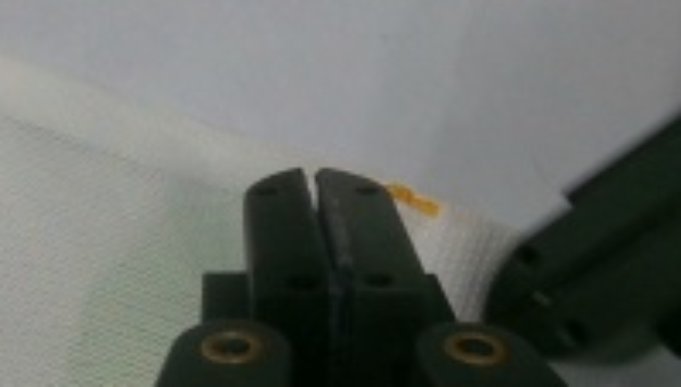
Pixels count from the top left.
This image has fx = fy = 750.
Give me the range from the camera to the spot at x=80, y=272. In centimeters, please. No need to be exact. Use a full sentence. The range from the camera to the spot at x=80, y=272 is 11 cm.
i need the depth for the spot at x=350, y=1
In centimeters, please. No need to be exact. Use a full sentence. The distance between the lens and the spot at x=350, y=1 is 15 cm.
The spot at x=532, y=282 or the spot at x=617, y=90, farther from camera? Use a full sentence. Comparing the spot at x=617, y=90 and the spot at x=532, y=282, the more distant object is the spot at x=617, y=90.
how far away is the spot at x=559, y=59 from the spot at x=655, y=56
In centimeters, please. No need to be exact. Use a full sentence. The spot at x=655, y=56 and the spot at x=559, y=59 are 2 cm apart.
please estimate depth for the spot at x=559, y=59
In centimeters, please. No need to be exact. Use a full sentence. The distance from the camera to the spot at x=559, y=59 comes out to 15 cm.
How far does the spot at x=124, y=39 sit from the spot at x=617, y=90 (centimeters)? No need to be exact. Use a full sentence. The distance of the spot at x=617, y=90 from the spot at x=124, y=39 is about 9 cm.
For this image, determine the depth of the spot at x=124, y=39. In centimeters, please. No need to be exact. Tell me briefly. The spot at x=124, y=39 sits 13 cm from the camera.
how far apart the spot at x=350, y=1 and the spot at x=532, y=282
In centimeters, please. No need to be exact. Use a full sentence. The Euclidean distance from the spot at x=350, y=1 to the spot at x=532, y=282 measures 7 cm.
